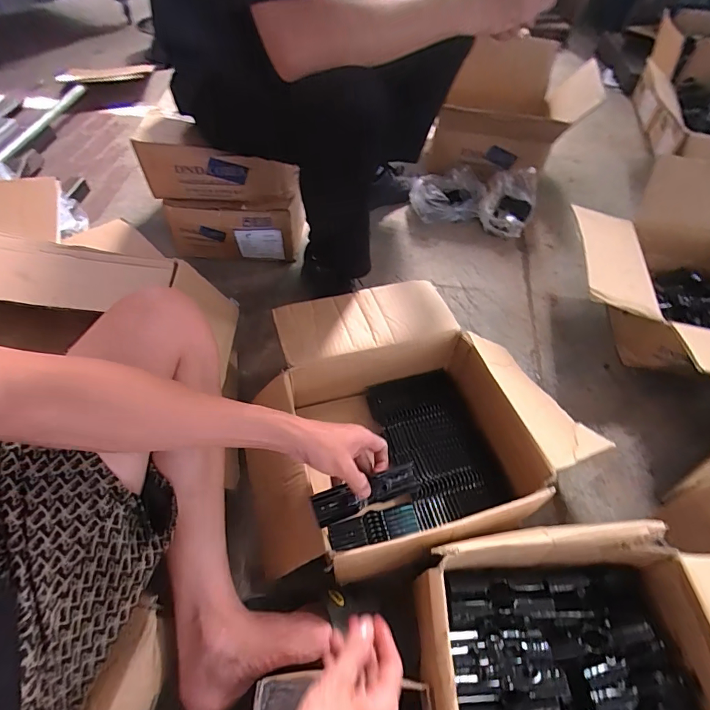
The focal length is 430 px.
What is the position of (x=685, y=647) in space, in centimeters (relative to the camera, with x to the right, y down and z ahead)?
(39.4, 34.9, 50.8)

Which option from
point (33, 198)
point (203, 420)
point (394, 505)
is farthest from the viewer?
point (33, 198)

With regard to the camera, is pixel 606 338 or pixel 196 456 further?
pixel 606 338

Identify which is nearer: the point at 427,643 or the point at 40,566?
the point at 40,566

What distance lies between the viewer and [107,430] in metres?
0.379

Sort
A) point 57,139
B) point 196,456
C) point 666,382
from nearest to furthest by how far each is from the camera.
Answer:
point 196,456 < point 666,382 < point 57,139

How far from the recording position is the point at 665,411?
0.798m

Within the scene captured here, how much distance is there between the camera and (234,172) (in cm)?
85.7

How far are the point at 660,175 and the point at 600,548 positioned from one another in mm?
836

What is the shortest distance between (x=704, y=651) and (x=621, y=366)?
1.619 ft

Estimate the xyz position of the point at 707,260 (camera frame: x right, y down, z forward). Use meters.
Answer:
(0.781, -0.209, 0.947)

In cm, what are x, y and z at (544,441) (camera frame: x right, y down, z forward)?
(27.5, 12.5, 62.0)

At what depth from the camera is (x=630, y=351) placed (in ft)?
2.756

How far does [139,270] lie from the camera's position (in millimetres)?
645

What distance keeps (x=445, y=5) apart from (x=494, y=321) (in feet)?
1.831

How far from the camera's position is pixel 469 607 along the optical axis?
0.539 meters

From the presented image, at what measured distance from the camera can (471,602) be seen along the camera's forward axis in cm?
54.1

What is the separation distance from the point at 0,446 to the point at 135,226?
0.743m

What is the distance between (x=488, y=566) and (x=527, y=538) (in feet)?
0.236

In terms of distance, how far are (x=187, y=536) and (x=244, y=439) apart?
13.9 centimetres

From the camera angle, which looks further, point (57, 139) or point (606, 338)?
point (57, 139)

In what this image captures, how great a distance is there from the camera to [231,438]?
449 millimetres

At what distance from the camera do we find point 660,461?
73.6cm
